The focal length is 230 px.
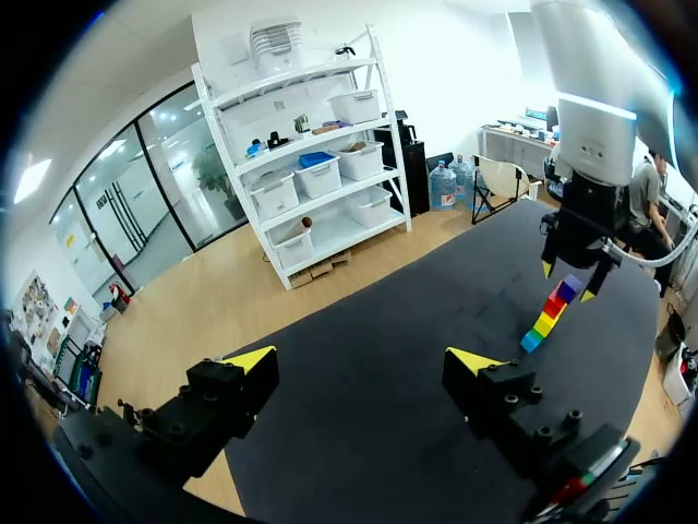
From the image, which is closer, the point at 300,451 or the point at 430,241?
the point at 300,451

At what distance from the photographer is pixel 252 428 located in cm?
31.2

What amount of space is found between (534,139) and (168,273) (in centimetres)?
471.8

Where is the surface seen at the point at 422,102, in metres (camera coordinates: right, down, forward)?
(0.648, -1.687, 1.848)

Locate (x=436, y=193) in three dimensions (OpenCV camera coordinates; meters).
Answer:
(0.725, -0.685, 1.994)

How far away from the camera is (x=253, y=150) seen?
125.5cm

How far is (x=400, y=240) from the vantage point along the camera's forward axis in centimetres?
186.2

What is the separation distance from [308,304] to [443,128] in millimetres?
2267

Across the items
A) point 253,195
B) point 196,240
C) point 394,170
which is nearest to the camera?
point 253,195

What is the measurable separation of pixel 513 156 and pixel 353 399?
134.90 inches

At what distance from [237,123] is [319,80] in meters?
0.710

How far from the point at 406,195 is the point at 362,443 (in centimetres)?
172.0

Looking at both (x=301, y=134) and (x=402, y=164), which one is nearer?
(x=301, y=134)

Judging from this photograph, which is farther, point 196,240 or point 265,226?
point 196,240

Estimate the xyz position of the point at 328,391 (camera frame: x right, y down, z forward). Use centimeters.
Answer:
(-5.4, 21.9, 36.1)

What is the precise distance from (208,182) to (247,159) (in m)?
1.474

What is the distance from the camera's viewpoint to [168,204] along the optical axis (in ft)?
6.789

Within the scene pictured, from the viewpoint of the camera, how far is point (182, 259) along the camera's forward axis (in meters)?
2.533

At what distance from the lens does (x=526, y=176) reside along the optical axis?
3.876 ft

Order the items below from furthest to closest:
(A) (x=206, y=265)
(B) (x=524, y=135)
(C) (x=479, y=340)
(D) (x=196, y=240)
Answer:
(D) (x=196, y=240), (A) (x=206, y=265), (B) (x=524, y=135), (C) (x=479, y=340)

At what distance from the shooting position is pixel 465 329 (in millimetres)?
397

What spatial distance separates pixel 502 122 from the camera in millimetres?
2083

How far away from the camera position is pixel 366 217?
67.89 inches
